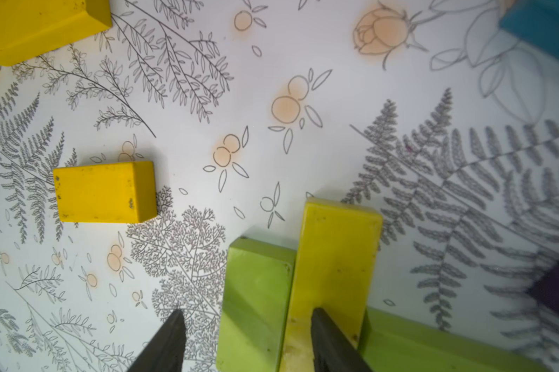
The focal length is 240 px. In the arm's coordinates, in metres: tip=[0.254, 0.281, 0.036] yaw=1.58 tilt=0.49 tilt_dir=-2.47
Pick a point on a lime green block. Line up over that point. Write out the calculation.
Lime green block: pixel (258, 275)
Where the gripper would land: (254, 305)
Gap right in the image ≈ 0.002 m
Gap up in the image ≈ 0.013 m
Image right, in the arm's axes = (cos(yaw), sin(yaw)) = (cos(1.58), sin(1.58)) = (-0.009, 1.000)
Image up, in the arm's axes = (-sin(yaw), cos(yaw)) = (-1.000, -0.009)
Move = gap right · image right + gap up · image up = 0.002 · (-0.009, 1.000) + 0.013 · (-1.000, -0.009) = (-0.013, 0.002) m
New position = tip + move = (0.254, 0.281) + (-0.013, 0.002) = (0.241, 0.283) m
Distance to move = √((-0.013)² + 0.002²) = 0.013 m
Lined up before the move (within 0.02 m)? 0.013 < 0.02, so yes
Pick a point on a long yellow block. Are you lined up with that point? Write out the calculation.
Long yellow block: pixel (340, 233)
Where the gripper would land: (254, 305)
Gap right in the image ≈ 0.035 m
Gap up in the image ≈ 0.035 m
Image right, in the arm's axes = (cos(yaw), sin(yaw)) = (cos(1.58), sin(1.58)) = (-0.009, 1.000)
Image up, in the arm's axes = (-sin(yaw), cos(yaw)) = (-1.000, -0.009)
Move = gap right · image right + gap up · image up = 0.035 · (-0.009, 1.000) + 0.035 · (-1.000, -0.009) = (-0.035, 0.035) m
New position = tip + move = (0.254, 0.281) + (-0.035, 0.035) = (0.219, 0.316) m
Distance to move = √((-0.035)² + 0.035²) = 0.049 m
Lined up (within 0.02 m)? 0.049 ≥ 0.02, so no
